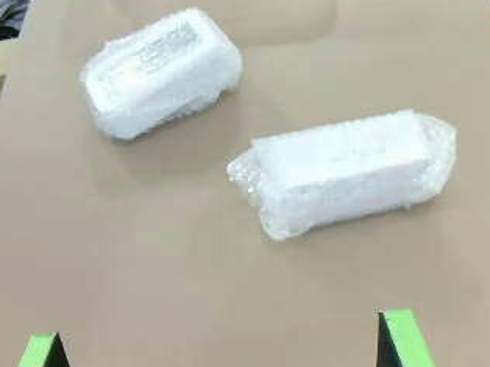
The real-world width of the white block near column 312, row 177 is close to 0.08 m.
